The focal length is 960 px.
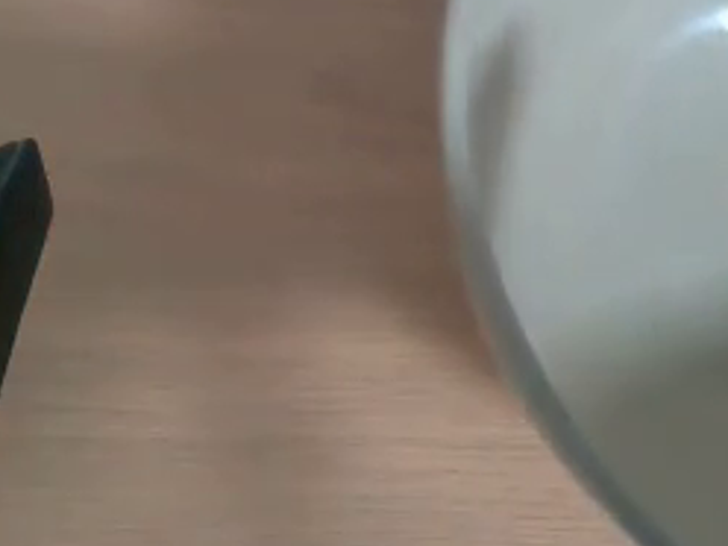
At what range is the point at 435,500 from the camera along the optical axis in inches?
6.44

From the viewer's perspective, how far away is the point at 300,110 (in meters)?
0.17

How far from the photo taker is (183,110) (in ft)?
0.55

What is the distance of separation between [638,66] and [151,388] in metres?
0.10

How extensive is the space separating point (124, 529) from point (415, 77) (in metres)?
0.09

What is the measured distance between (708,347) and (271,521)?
0.08m

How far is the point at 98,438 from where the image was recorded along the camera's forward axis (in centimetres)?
15.8

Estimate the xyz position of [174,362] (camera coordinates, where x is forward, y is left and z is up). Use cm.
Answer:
(16.2, 3.2, -1.5)

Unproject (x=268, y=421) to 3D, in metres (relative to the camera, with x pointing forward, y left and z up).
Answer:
(0.163, 0.016, -0.025)

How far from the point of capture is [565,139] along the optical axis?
170mm

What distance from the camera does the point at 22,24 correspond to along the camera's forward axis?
0.17 m

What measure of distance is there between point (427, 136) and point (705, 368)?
6.3 cm

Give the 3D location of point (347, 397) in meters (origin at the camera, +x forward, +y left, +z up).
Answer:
(0.165, 0.003, -0.021)

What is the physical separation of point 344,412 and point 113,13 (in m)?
0.08

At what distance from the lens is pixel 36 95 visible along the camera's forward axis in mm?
166

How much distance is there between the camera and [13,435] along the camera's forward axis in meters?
0.15

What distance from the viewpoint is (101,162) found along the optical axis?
165 mm

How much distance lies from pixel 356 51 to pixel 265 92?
0.061ft
